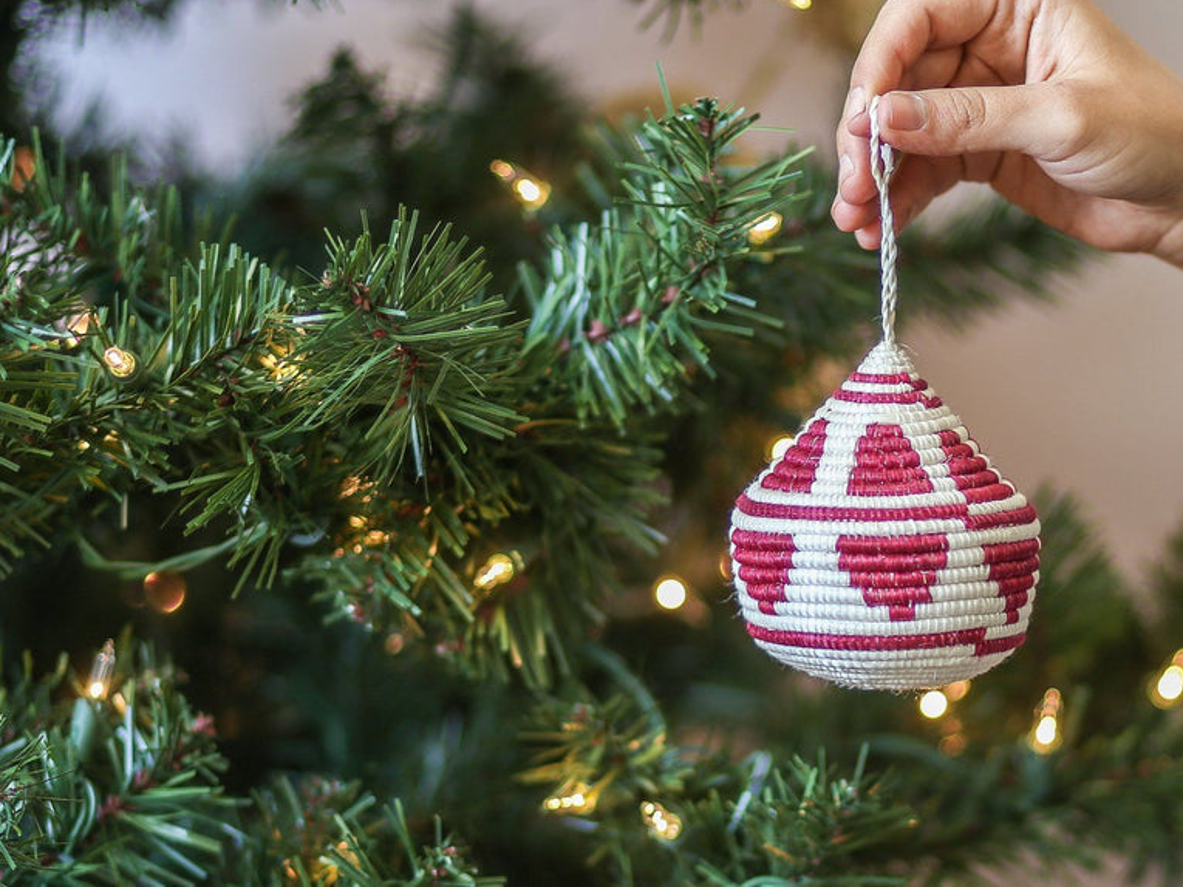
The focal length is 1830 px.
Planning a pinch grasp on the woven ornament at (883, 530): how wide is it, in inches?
3.6 inches.

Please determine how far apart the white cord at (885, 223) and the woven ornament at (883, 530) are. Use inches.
3.9 inches.

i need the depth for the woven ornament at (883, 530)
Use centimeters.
53.7 centimeters.

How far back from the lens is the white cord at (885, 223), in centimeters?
57.4 centimeters.

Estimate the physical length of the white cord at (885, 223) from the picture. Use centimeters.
7.9 centimeters.

